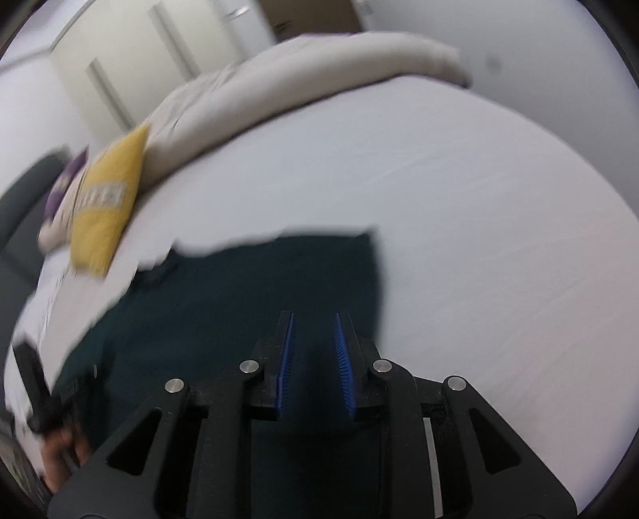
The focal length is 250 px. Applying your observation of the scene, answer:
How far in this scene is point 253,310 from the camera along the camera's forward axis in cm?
20.3

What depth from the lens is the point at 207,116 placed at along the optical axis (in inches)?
21.26

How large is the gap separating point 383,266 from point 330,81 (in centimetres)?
46.1

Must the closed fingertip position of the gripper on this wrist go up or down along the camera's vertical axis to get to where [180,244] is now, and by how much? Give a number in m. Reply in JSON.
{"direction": "up", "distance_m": 0.056}

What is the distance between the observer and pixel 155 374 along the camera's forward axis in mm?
192

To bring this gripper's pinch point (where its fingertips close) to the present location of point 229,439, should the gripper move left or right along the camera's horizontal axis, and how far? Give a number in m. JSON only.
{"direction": "left", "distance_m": 0.021}

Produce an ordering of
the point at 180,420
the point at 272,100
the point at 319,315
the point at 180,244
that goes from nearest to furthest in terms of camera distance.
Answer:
the point at 180,420, the point at 319,315, the point at 180,244, the point at 272,100

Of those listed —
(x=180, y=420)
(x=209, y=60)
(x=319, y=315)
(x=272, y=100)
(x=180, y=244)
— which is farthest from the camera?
(x=209, y=60)

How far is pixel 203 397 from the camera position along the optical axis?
2.48 inches

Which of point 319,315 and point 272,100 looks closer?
point 319,315

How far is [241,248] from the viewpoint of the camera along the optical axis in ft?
0.857

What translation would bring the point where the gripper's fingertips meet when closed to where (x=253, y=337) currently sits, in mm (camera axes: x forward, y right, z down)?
(56, -48, 27)

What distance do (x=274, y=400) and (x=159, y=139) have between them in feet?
2.664

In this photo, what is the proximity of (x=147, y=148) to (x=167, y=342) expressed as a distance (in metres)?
0.700

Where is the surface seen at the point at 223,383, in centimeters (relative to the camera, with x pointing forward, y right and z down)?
(6.8, -2.9, 4.0)

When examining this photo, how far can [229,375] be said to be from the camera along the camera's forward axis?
0.072 meters

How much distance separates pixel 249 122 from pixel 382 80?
13.17 inches

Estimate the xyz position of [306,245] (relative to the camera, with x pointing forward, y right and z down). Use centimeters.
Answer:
(22.7, -0.6, -1.1)

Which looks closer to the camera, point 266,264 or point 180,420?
point 180,420

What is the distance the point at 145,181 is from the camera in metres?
0.655

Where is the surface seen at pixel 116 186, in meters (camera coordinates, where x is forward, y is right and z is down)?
(0.533, -0.575, -0.208)

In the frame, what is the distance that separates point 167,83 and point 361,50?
6.400ft

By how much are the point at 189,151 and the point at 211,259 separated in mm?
501

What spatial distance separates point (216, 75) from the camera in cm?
70.9

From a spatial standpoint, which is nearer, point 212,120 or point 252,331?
point 252,331

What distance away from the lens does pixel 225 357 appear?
0.595ft

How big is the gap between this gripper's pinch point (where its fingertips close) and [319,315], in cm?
4.9
